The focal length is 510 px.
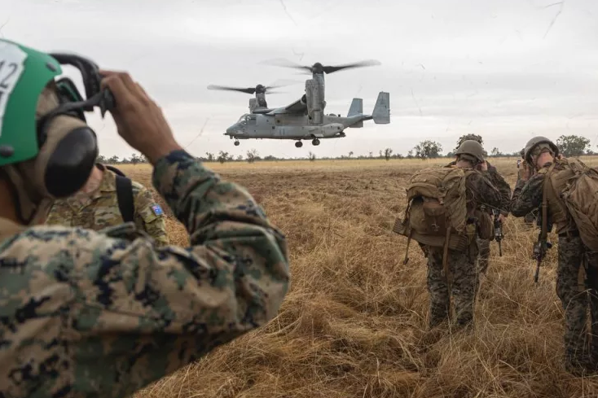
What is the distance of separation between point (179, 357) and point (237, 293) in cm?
19

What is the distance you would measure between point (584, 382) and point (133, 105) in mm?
4015

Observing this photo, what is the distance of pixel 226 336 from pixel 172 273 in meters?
0.20

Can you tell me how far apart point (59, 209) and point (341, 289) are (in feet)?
12.7

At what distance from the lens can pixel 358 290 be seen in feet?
20.3

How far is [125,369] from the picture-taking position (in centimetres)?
110

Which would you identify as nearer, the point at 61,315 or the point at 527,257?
the point at 61,315

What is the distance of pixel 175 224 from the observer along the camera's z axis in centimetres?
1005

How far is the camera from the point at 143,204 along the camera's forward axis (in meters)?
3.16

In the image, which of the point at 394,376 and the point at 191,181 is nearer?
the point at 191,181

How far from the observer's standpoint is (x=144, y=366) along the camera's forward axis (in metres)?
1.12

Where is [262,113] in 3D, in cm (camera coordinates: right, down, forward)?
(-209, -503, 2974)

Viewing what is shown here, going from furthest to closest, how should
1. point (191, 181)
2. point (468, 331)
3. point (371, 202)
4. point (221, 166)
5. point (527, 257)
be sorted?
1. point (221, 166)
2. point (371, 202)
3. point (527, 257)
4. point (468, 331)
5. point (191, 181)

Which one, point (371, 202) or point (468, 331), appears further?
point (371, 202)

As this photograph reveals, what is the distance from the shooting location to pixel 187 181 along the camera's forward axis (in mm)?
1203

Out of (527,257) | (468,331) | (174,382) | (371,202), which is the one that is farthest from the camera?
(371,202)

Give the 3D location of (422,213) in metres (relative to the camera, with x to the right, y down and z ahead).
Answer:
(1.26, 0.15, 5.06)

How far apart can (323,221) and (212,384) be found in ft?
22.0

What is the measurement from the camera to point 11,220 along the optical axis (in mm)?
1194

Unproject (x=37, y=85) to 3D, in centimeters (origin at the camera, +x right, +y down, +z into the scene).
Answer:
(-57, -25, 116)

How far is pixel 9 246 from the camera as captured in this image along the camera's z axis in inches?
39.4

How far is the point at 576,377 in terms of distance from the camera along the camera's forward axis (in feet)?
13.2

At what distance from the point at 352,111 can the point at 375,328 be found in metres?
36.1
